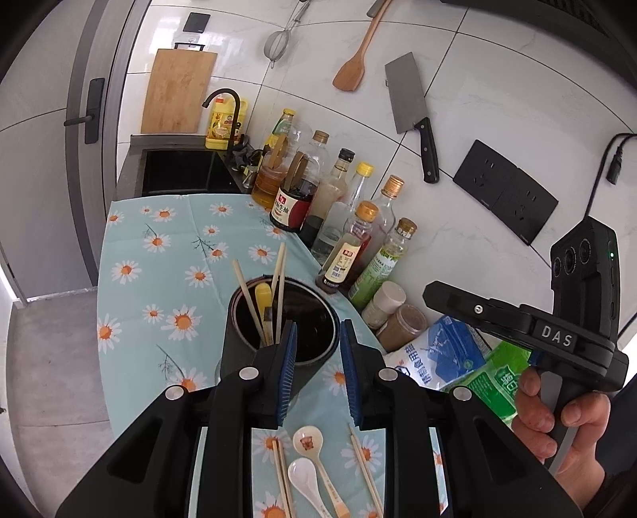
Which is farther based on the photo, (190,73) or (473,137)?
(190,73)

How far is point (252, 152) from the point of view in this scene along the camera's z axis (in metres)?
0.79

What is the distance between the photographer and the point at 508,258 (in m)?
0.30

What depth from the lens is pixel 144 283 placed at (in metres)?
0.34

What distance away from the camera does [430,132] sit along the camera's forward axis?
362 millimetres

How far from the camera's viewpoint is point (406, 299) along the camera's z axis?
1.541 ft

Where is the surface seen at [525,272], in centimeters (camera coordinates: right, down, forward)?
(31.8, 0.9, 28.3)

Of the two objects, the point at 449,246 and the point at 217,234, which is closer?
the point at 449,246

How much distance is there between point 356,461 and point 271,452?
0.394 feet

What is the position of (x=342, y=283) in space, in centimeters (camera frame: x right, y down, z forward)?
(4.8, 3.7, 52.3)

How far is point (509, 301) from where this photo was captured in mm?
308

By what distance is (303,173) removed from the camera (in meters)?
0.54

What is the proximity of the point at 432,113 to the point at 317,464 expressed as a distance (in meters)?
0.59

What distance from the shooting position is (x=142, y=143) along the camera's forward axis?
27.71 inches

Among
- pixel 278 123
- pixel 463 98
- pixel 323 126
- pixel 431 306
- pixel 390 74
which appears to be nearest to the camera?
pixel 431 306

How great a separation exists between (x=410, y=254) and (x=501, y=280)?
0.19m

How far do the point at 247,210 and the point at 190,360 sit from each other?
1.421ft
